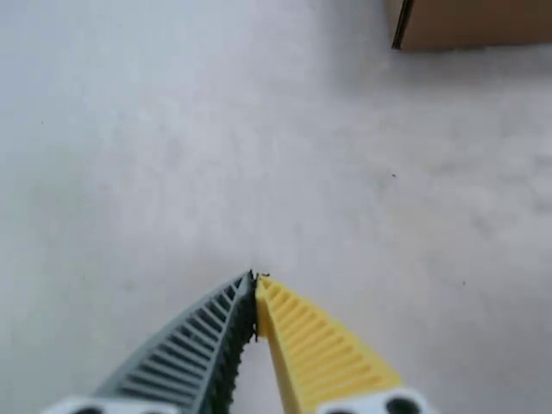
estimated depth of point 252,194 (metres):
0.183
lens-to-point 307,394 distance (metres):
0.083
point 312,142 depth from viewpoint (metres):
0.188
point 341,372 depth from viewpoint (metres):
0.088
point 157,150 camera depth (metres):
0.195
estimated depth of point 117,190 (metres):
0.190
point 315,256 observed depth (metres):
0.170
